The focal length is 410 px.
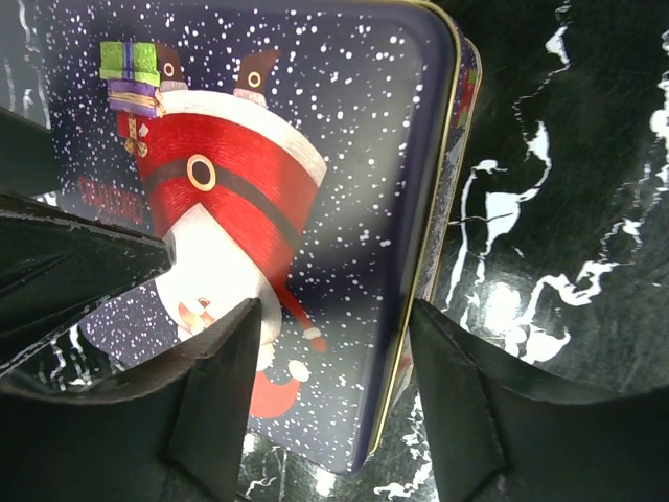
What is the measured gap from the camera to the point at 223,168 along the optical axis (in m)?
0.136

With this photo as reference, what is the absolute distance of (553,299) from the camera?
0.170m

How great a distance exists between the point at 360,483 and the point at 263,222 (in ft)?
0.644

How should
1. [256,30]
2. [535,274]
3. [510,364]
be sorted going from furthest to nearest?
[535,274]
[256,30]
[510,364]

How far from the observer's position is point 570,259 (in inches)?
6.40

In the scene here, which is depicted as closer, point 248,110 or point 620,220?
point 248,110

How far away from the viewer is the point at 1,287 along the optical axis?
0.118m

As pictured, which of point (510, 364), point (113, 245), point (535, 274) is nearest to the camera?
point (510, 364)

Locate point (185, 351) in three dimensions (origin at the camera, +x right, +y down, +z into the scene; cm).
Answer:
(-3.6, 2.2, 9.5)

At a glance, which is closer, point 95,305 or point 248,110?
point 248,110

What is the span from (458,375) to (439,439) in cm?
2.7

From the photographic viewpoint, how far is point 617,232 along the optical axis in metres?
0.153

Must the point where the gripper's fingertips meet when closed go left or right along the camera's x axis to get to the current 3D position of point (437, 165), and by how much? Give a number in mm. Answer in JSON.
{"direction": "right", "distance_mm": 29}

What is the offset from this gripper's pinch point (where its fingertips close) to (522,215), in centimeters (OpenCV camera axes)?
(7.6, -3.5, 1.6)

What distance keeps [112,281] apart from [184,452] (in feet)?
0.308

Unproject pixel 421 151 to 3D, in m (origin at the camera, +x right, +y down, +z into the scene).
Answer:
(0.021, -0.027, 0.106)

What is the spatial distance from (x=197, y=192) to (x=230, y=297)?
40mm

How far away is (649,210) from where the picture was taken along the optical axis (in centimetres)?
14.6

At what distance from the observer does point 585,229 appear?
6.17 inches

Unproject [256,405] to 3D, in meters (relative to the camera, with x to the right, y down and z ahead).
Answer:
(-0.034, 0.062, 0.168)

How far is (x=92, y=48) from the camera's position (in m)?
0.149

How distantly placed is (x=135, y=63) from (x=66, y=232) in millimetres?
63

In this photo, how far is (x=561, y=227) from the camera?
160 millimetres

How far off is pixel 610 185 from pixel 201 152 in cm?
14.7

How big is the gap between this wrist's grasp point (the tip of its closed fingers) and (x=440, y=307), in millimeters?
66

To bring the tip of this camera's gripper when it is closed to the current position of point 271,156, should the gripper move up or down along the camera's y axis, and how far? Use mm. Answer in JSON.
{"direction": "up", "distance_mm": 50}

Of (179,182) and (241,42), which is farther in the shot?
(179,182)
